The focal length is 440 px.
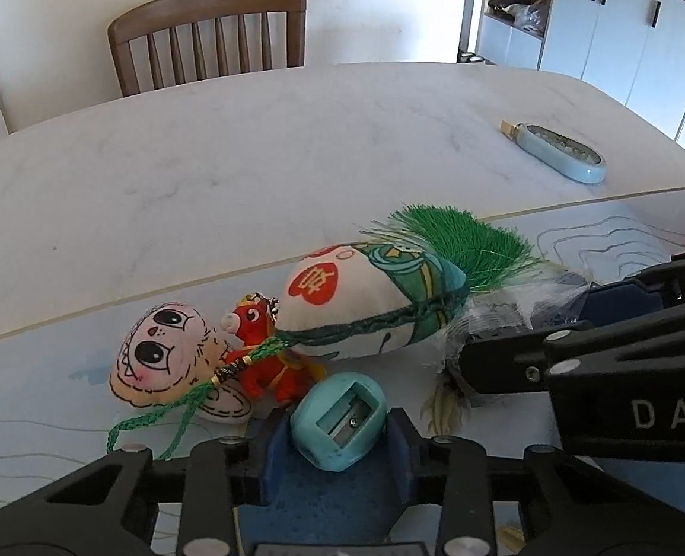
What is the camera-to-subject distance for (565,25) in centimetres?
196.3

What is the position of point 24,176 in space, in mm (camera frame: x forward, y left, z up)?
(307, 275, 95)

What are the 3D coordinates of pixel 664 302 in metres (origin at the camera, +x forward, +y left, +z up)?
(0.123, -0.110, -0.006)

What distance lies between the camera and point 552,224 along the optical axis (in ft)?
0.892

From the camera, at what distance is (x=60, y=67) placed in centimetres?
83.4

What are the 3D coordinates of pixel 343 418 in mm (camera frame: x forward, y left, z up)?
(147, 0, -48)

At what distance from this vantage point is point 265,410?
17.0 cm

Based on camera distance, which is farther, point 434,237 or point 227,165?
point 227,165

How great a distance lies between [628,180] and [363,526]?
36.0 cm

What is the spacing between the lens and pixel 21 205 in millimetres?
277

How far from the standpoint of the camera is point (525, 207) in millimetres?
283

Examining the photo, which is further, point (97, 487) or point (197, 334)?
point (197, 334)

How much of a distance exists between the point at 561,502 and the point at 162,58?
1.096 meters

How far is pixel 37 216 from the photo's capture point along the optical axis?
266 mm

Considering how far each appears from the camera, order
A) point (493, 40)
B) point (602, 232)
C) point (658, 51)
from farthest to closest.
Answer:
point (493, 40)
point (658, 51)
point (602, 232)

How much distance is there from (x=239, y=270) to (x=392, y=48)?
1.156 metres

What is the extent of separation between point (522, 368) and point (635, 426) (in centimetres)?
4.6

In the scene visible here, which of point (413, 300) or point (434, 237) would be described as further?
point (434, 237)

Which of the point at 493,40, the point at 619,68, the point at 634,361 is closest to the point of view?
the point at 634,361

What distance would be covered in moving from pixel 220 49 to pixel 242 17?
9.5 cm

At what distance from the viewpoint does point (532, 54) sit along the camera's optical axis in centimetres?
229.4

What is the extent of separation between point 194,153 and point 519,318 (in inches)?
10.46

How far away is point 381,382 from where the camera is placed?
18.5 cm
